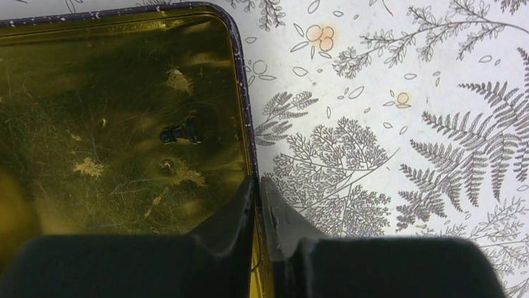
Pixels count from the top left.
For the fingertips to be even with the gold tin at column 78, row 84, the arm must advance 48 millimeters.
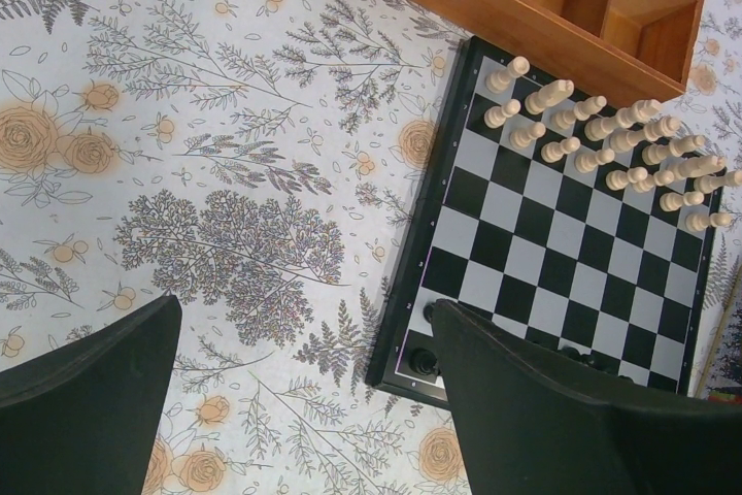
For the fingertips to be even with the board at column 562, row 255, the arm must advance 143 millimeters.
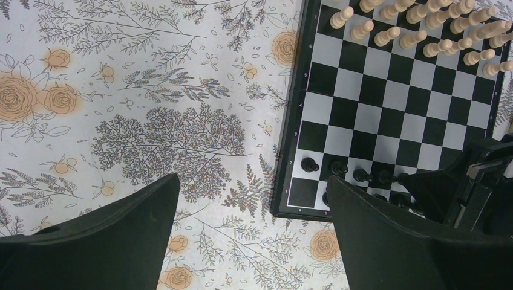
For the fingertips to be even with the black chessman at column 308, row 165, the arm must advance 86 millimeters.
